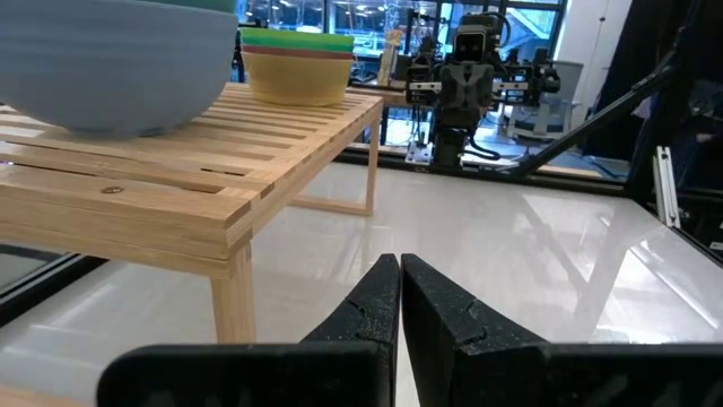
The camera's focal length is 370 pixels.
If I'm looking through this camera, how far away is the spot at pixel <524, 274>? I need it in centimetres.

45.4 centimetres

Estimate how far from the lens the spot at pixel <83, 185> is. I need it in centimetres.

15.7 centimetres

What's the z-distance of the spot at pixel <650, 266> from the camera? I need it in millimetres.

509 millimetres

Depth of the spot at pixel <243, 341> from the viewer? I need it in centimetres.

17.5 centimetres

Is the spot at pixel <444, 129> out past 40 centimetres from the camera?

Yes

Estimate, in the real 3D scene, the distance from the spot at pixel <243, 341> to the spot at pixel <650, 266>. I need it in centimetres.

56.9 centimetres

